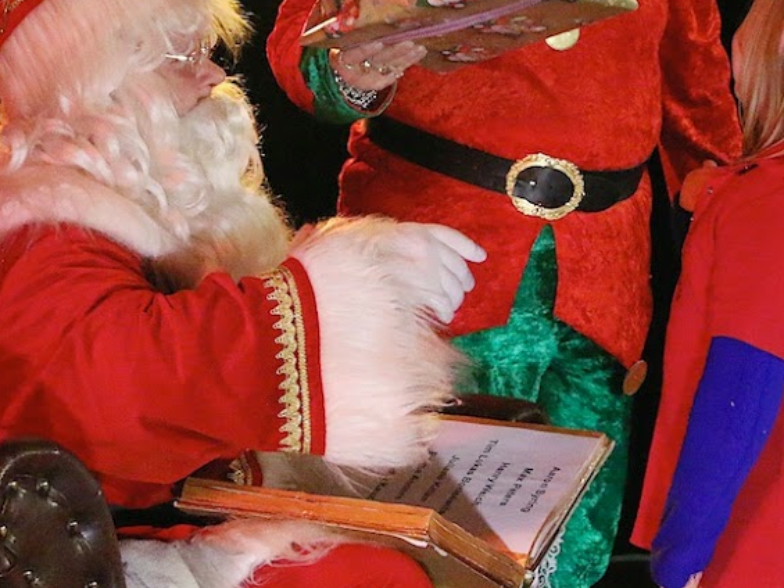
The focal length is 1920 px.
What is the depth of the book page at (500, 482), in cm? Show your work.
Edges: (363, 482), (540, 556)
Physical size ≈ 21.3 cm
Apparent size = √((540 − 363)² + (556 − 482)²) = 192 px
Distance from the camera = focal length × physical size ÷ apparent size = 1920 × 21.3 ÷ 192 = 213.0 cm
